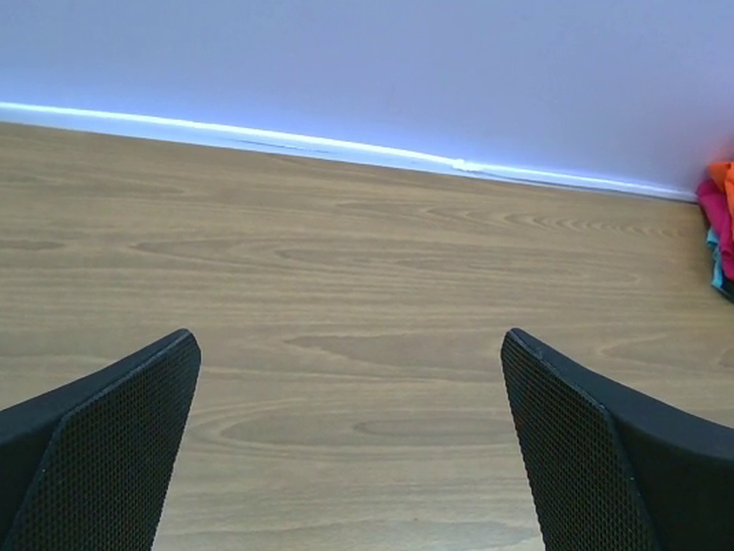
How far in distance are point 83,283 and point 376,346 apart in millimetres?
240

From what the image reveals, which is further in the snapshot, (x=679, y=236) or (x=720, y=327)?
(x=679, y=236)

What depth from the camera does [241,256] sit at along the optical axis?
47.8cm

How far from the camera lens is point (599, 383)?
102 mm

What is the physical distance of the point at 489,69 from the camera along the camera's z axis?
1.858 feet

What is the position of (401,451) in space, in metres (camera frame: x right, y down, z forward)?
(0.026, 0.130, 0.399)

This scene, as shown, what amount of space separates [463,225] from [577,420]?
489 mm

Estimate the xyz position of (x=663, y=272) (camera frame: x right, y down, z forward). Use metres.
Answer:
(0.335, -0.004, 0.605)

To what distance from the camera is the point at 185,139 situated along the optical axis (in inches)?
21.98

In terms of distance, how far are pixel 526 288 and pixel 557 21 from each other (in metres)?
0.267

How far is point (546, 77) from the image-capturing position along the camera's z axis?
580mm

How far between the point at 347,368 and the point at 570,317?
0.778 feet

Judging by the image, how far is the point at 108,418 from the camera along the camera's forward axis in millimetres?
100

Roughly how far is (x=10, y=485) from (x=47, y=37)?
0.549 meters

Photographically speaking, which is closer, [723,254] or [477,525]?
[477,525]

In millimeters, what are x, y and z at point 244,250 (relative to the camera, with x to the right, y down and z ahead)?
(-110, -23, 483)

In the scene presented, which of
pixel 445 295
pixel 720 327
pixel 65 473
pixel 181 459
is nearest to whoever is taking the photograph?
pixel 65 473

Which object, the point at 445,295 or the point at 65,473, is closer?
the point at 65,473

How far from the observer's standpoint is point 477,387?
1.473 ft

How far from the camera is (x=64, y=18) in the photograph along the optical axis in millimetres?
484

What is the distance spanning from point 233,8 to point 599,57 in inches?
14.83

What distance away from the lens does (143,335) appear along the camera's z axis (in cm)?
40.9

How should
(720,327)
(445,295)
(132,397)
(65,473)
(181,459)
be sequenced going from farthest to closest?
(720,327) → (445,295) → (181,459) → (132,397) → (65,473)
